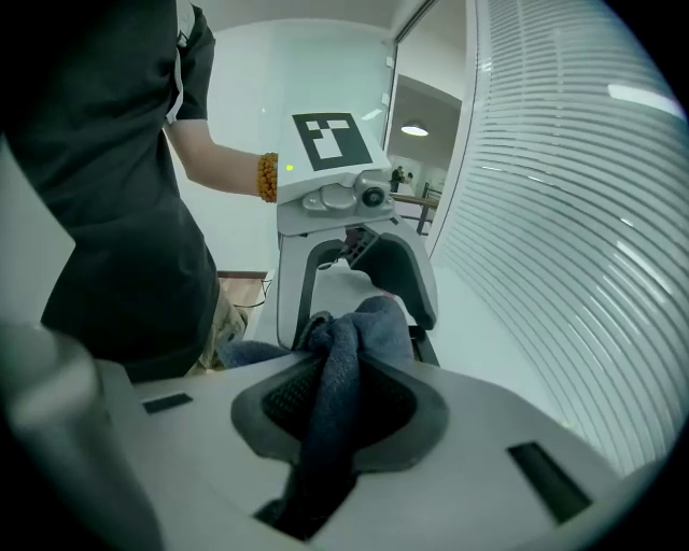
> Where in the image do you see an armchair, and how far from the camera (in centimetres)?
not in view
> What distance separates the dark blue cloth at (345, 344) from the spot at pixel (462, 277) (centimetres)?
approx. 48.3 cm
